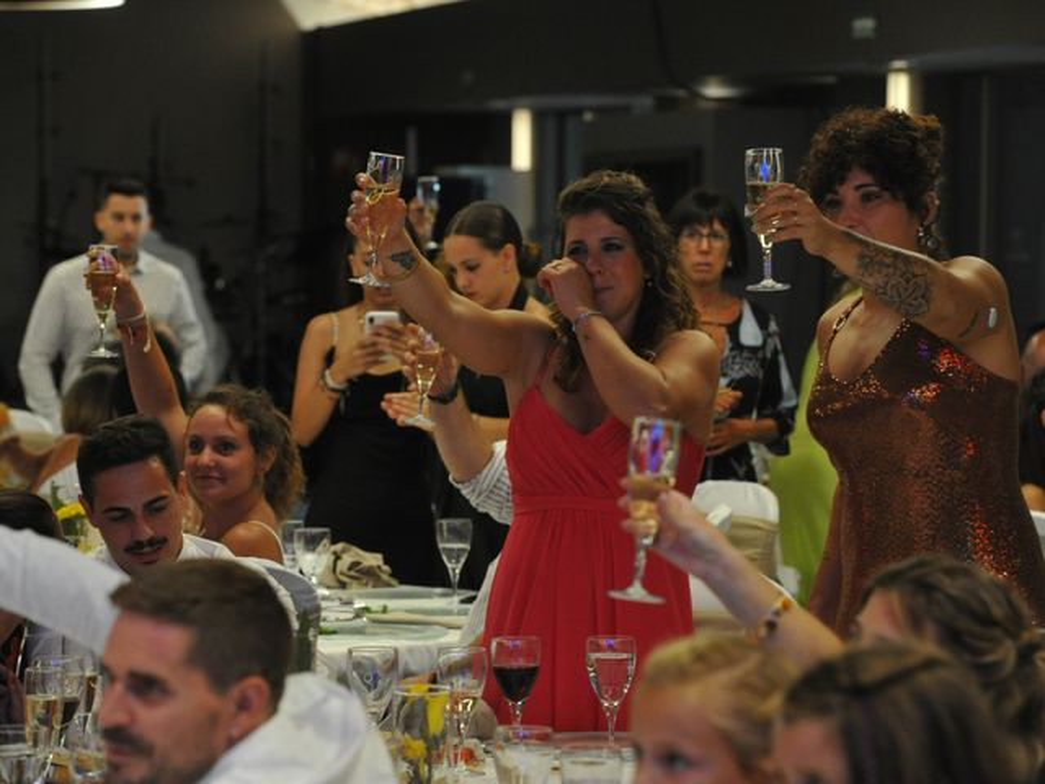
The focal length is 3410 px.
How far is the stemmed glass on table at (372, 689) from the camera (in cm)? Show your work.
Edges: (377, 647), (377, 724)
Real size ≈ 11.7 cm
Apparent size = 724 - 647 = 77 px
Depth = focal length * real size / apparent size = 3410 * 11.7 / 77 = 518.1 cm
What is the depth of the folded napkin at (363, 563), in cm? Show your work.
Edges: (320, 576), (398, 583)
Real size ≈ 20.2 cm
Apparent size = sqrt((398 - 320)^2 + (583 - 576)^2) = 78 px
Depth = focal length * real size / apparent size = 3410 * 20.2 / 78 = 883.1 cm
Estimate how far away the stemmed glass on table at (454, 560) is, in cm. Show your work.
Edges: (455, 518), (455, 605)
Real size ≈ 21.4 cm
Apparent size = 605 - 518 = 87 px
Depth = focal length * real size / apparent size = 3410 * 21.4 / 87 = 838.8 cm
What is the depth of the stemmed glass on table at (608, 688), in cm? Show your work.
Edges: (610, 635), (610, 742)
Real size ≈ 16.6 cm
Apparent size = 742 - 635 = 107 px
Depth = focal length * real size / apparent size = 3410 * 16.6 / 107 = 529.0 cm
